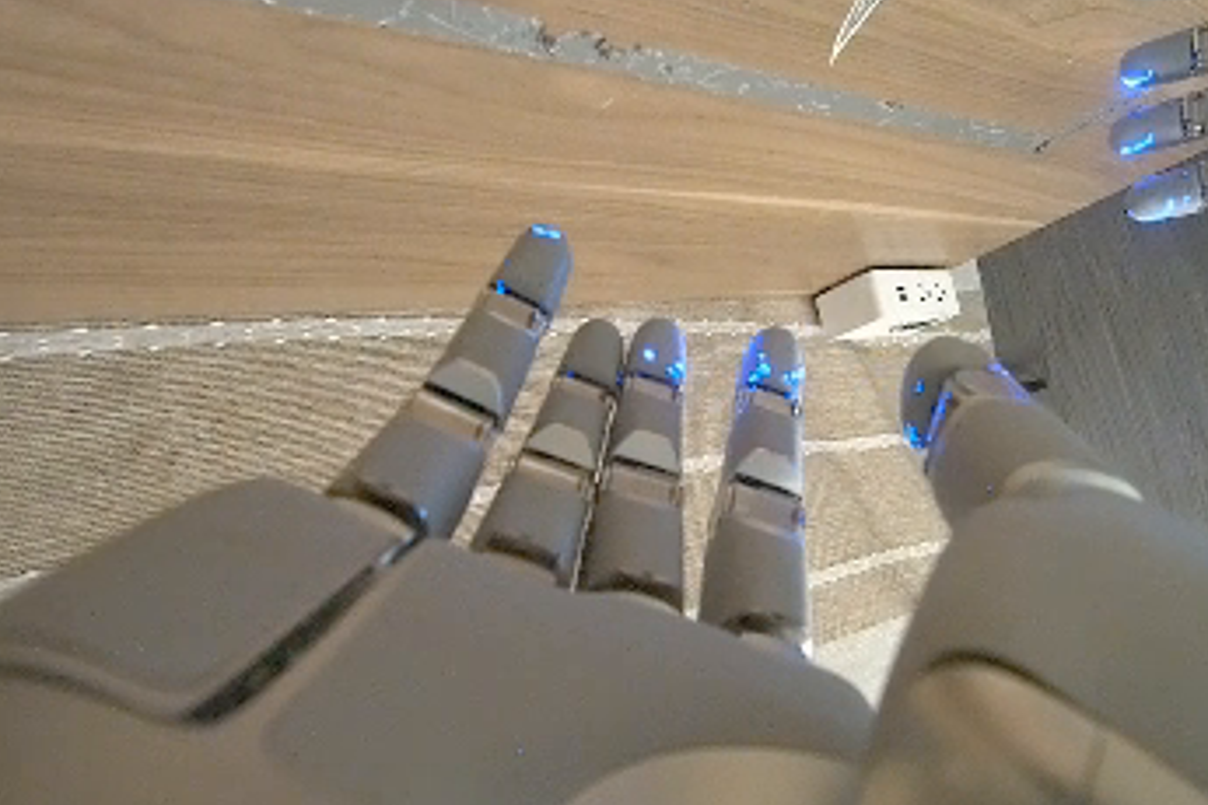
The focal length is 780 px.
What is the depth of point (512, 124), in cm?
32.1
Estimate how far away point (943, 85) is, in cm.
39.6
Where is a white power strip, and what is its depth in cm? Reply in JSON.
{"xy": [891, 299], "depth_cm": 72.7}
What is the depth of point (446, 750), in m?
0.059
